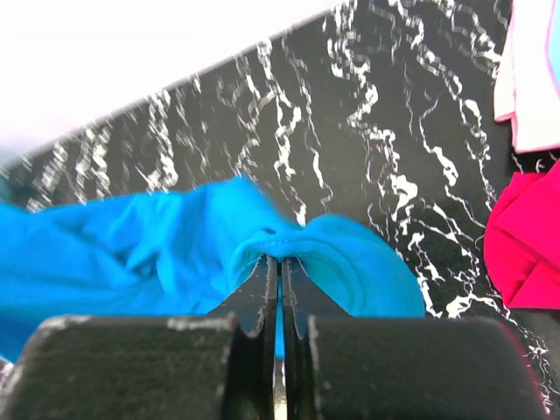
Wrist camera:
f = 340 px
### For the spot at [139, 32] and the spot at [489, 52], which is farther from the camera?
The spot at [139, 32]

### i need the depth for the spot at [439, 310]
Roughly is fine.
Approximately 0.33 m

### For the spot at [20, 176] and the spot at [126, 192], which is farther from the camera?
The spot at [20, 176]

### The spot at [186, 148] is how far from the camera? Roughly is fine.
Approximately 0.55 m

### Now find how far the spot at [489, 52] is from the spot at [139, 32]. Roughly is fine.
Approximately 0.50 m

